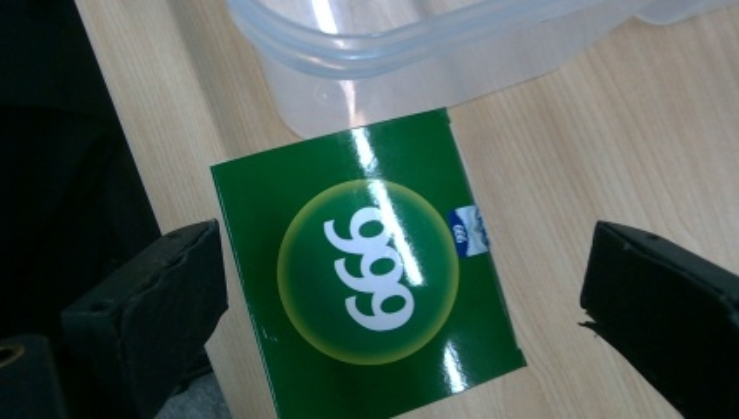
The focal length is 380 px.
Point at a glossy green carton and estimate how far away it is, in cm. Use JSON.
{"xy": [380, 320], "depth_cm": 11.3}
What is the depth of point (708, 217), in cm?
21.9
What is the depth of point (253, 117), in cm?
18.9
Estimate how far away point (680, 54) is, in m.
0.228
